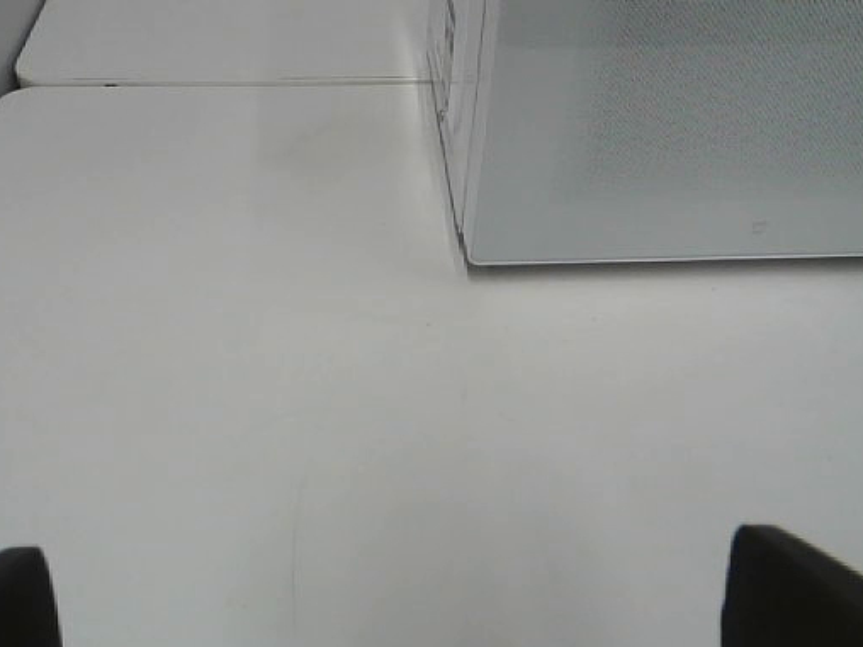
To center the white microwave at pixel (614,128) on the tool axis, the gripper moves 13 cm to the right and 3 cm up.
